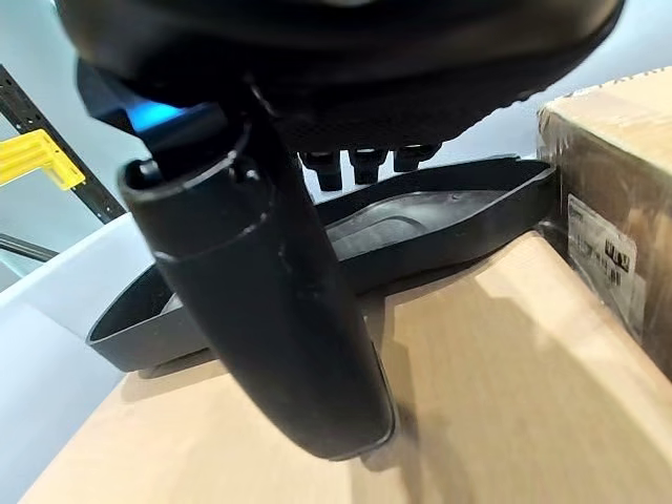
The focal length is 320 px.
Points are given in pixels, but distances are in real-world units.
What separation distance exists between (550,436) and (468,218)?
9.6cm

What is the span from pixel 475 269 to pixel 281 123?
136 millimetres

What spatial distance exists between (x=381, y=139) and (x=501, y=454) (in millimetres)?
106

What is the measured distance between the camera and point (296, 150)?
8.0 centimetres

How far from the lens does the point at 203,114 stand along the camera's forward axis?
53 mm

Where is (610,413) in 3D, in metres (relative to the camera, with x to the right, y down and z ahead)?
(0.088, 0.048, 0.098)

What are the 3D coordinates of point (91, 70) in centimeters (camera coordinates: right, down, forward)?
(-4.1, -3.3, 5.3)

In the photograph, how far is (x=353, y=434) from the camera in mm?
82

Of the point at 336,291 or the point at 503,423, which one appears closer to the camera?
the point at 336,291

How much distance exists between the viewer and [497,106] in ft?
0.211

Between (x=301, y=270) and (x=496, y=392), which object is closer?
(x=301, y=270)

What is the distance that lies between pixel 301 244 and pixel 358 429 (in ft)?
0.173

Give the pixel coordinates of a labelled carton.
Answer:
(614, 232)

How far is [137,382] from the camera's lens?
0.216 m

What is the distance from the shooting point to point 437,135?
0.077 m

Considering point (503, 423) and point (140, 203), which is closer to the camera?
point (140, 203)

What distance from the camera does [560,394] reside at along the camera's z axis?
0.109 meters

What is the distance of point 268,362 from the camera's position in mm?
66
